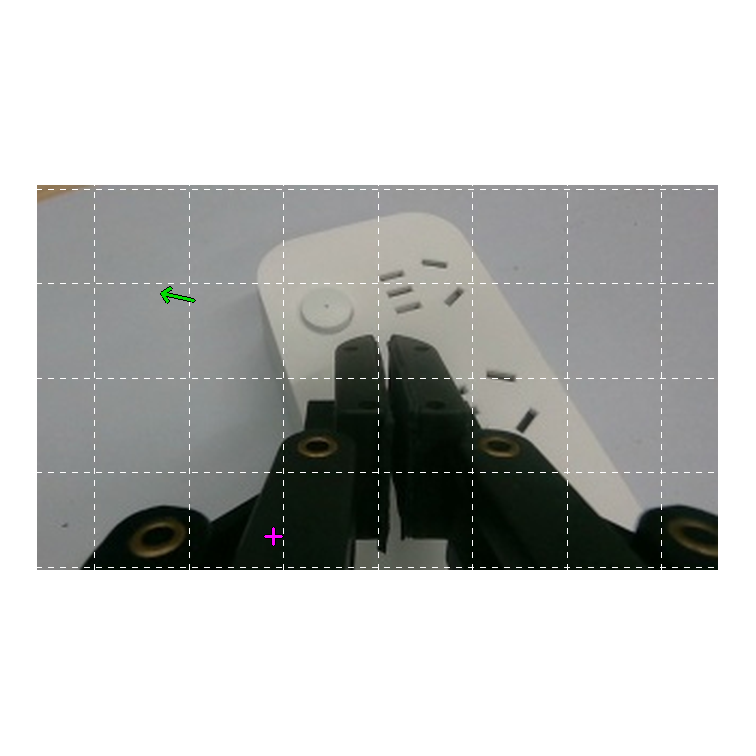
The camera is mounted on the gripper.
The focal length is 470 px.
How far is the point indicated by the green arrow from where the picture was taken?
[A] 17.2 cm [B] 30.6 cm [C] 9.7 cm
A
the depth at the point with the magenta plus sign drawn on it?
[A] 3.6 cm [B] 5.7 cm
B
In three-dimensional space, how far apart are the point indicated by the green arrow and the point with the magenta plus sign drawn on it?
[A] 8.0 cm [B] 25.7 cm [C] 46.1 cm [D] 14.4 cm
D
